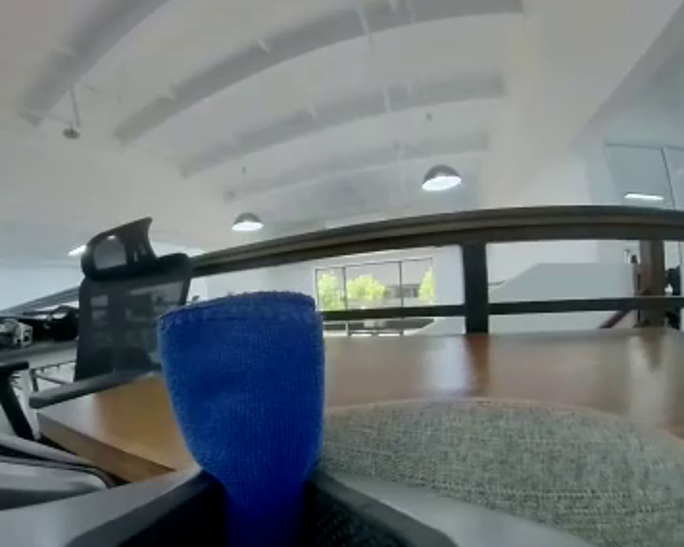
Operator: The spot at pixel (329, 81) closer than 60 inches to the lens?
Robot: no
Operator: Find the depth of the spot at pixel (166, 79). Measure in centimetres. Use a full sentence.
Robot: The spot at pixel (166, 79) sits 292.9 centimetres from the camera.
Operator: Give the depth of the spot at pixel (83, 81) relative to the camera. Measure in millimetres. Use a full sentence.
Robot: The spot at pixel (83, 81) has a depth from the camera of 2275 millimetres.
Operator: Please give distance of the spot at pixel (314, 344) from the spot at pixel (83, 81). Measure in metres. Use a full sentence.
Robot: From the spot at pixel (314, 344) to the spot at pixel (83, 81) it is 4.243 metres.
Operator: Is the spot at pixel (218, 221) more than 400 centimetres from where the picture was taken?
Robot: yes
